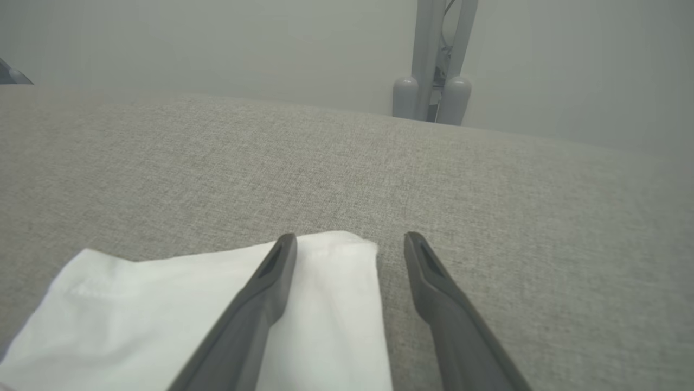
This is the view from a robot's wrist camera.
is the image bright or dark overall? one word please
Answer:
bright
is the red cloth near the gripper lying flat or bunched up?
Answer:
the cloth is white, not red
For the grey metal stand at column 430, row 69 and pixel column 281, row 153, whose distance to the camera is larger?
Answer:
the grey metal stand at column 430, row 69
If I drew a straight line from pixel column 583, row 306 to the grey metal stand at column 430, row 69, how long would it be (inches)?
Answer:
~15.3 inches
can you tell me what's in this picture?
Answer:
a gripper's two grey fingers are over a piece of white fabric lying on a grey textured surface, with a grey metal structure in the background.
